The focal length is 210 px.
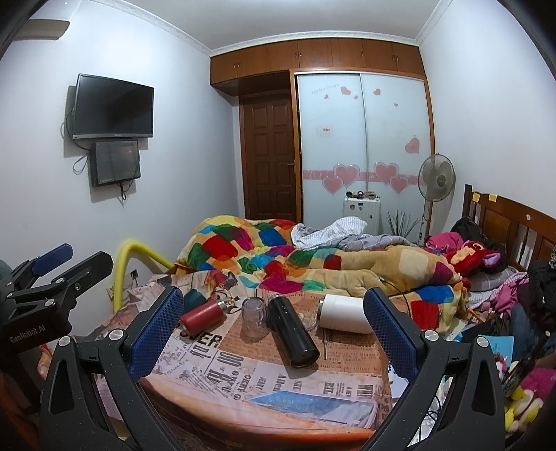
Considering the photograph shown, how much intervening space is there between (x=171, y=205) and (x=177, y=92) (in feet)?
3.730

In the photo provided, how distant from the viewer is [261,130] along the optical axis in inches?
112.10

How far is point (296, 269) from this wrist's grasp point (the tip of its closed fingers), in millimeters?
837

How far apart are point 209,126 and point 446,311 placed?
2717 mm

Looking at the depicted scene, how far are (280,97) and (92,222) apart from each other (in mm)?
2728

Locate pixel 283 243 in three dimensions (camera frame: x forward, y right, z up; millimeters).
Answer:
(1251, 71, -79)

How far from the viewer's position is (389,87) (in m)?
1.665

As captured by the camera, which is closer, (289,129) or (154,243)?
(154,243)

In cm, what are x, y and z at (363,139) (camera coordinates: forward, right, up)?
(196.2, 95.9, 94.0)

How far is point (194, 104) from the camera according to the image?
1.965 m

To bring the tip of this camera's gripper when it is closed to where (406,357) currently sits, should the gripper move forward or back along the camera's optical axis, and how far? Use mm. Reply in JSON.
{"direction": "back", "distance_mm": 66}

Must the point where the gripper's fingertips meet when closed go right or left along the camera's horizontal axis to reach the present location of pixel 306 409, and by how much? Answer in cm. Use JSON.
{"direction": "right", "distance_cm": 6.2}

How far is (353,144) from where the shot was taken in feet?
6.604

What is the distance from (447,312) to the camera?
525mm

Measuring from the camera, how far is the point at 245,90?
2526mm

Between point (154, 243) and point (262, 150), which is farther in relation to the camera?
point (262, 150)

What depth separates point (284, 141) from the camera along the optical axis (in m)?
2.806

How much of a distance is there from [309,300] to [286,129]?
2613 mm

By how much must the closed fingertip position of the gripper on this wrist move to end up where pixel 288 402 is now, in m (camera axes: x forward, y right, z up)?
(0.169, 0.030, -0.281)

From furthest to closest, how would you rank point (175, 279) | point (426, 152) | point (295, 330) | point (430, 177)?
point (426, 152)
point (430, 177)
point (175, 279)
point (295, 330)

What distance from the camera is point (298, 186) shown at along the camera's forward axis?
229.3 centimetres

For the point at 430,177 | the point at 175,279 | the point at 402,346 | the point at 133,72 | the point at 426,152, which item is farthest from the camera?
the point at 426,152

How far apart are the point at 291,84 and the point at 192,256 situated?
2042mm

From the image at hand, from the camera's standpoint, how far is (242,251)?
105.7 centimetres

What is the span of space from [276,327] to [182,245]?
1787 millimetres

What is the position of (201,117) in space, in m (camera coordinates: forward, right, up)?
(2.125, -0.802, 1.286)

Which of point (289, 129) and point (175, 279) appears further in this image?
point (289, 129)
